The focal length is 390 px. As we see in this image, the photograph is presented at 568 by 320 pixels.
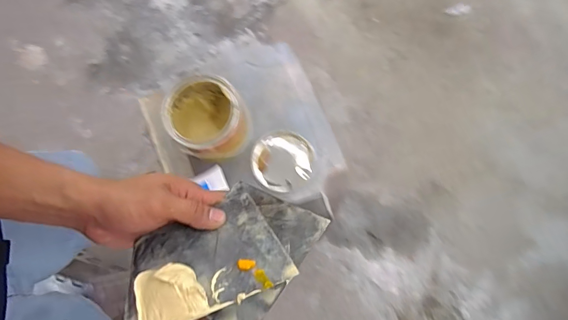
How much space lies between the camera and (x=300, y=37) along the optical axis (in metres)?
1.532

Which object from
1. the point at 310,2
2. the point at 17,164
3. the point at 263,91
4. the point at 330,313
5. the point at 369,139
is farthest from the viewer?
the point at 310,2

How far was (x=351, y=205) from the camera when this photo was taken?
135.7 cm

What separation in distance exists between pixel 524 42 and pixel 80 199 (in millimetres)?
1732

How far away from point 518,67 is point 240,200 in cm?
155.4

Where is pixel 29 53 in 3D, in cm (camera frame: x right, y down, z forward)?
(-100.1, -41.8, 153.5)

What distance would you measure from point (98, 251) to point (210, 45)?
832mm

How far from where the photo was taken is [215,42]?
4.901ft

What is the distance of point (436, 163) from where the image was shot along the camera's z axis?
52.94 inches

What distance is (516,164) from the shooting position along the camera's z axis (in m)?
1.507

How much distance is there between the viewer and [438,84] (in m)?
1.402

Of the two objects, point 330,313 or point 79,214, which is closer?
point 79,214

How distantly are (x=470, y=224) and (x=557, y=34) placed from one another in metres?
0.898

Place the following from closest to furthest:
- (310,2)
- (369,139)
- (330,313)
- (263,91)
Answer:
1. (263,91)
2. (330,313)
3. (369,139)
4. (310,2)

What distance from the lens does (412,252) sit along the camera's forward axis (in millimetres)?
1343

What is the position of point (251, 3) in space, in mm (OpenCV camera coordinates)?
(-128, -619, 1549)

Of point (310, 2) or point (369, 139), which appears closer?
point (369, 139)

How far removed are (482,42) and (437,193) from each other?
62.9 cm

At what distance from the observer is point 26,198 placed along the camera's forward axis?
323mm

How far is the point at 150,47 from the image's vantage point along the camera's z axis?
59.02 inches

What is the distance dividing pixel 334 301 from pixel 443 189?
52.3 centimetres

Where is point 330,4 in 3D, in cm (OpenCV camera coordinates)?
(18.6, -62.5, 157.1)
